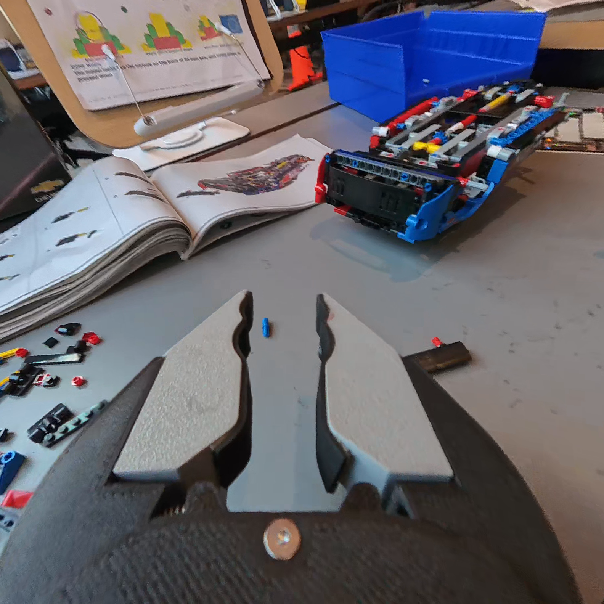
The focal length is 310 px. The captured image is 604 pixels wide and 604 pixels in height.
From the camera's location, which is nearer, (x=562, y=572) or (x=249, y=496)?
(x=562, y=572)

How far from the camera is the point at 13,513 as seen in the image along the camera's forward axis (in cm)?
15.1

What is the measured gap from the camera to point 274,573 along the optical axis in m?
0.043

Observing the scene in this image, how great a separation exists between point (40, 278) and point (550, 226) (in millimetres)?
457

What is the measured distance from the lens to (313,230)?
1.074 ft

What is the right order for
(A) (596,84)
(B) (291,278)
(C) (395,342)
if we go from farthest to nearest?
(A) (596,84)
(B) (291,278)
(C) (395,342)

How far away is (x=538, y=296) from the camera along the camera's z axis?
0.236 meters

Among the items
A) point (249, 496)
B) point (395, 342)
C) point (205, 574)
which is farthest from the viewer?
point (395, 342)

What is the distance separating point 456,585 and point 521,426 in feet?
0.528

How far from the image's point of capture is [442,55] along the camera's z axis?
0.622 m

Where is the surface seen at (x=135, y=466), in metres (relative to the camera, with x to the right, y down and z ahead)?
(-0.035, 0.035, 0.060)

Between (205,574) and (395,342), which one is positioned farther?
(395,342)

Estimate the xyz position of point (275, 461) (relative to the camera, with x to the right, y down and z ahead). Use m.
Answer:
(-0.016, 0.089, 0.165)

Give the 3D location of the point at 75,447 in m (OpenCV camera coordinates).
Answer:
(-0.050, 0.032, 0.063)

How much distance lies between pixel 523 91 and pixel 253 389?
0.406 m

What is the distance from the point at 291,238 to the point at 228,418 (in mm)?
265

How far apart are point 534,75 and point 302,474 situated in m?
0.761

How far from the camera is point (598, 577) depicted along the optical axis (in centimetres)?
12.4

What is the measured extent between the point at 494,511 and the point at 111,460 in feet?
0.251

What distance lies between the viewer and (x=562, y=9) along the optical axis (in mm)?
568

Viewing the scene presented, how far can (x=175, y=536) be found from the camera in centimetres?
4.6

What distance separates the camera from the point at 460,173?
282mm

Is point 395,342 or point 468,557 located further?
point 395,342
